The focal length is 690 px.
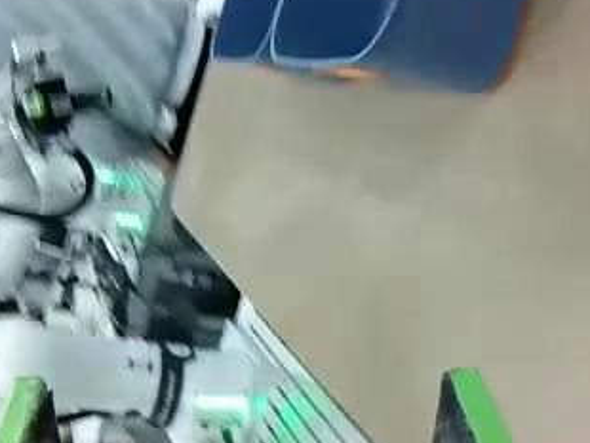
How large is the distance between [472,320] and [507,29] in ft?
0.59

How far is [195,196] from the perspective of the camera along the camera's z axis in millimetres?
1043

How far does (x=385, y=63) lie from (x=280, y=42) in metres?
0.16

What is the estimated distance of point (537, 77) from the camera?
38.7cm

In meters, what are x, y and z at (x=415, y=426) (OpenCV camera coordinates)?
(0.077, 0.133, 0.426)

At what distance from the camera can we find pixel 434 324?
17.02 inches

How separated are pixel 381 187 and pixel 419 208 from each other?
60 mm

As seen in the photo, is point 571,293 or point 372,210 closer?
point 571,293

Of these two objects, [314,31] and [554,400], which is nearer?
[554,400]

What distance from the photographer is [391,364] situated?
47.0cm

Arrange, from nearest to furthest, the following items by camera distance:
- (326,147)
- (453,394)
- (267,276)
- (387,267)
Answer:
(453,394), (387,267), (326,147), (267,276)

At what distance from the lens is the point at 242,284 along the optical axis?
2.512ft

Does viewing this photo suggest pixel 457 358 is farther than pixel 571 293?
Yes

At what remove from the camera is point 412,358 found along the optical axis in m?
0.45

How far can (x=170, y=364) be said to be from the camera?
101.1 cm

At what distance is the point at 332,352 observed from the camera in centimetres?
54.8

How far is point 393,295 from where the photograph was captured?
485 mm

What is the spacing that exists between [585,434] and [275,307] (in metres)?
0.40

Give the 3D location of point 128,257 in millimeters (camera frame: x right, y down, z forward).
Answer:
(-536, 118, 2176)

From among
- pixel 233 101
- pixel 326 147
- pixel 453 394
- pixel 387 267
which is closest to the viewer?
pixel 453 394

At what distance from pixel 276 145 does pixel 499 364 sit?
0.44 m

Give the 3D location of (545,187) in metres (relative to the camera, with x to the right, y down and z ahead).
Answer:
(0.139, -0.018, 0.365)
